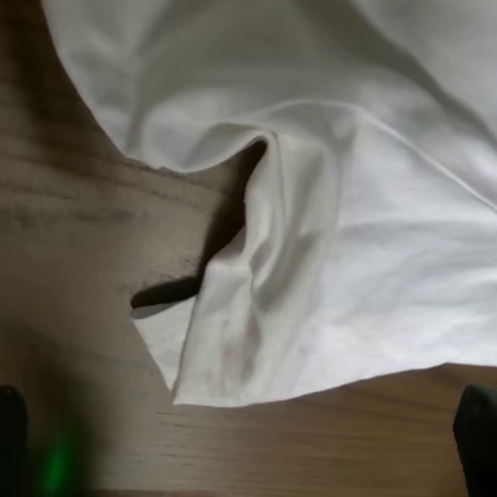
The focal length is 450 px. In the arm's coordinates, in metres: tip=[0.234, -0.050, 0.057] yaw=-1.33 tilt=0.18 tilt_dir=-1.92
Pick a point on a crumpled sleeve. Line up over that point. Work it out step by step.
Crumpled sleeve: pixel (257, 304)
Spot straight below the gripper: (199, 238)
Offset right in the picture ≈ 0.019 m
Offset up in the picture ≈ -0.021 m
Picture right, in the arm's axes = (cos(yaw), sin(yaw)) = (cos(-1.33), sin(-1.33)) = (0.238, -0.971)
Picture up, in the arm's axes = (-sin(yaw), cos(yaw)) = (0.971, 0.238)
Move = offset right × picture right + offset up × picture up = 0.019 × (0.238, -0.971) + (-0.021) × (0.971, 0.238) = (-0.016, -0.023) m
Target = tip + move = (0.234, -0.050) + (-0.016, -0.023) = (0.218, -0.073) m
Distance to move = √((-0.016)² + (-0.023)²) = 0.028 m
Already lined up (within 0.02 m)? 0.028 ≥ 0.02, so no
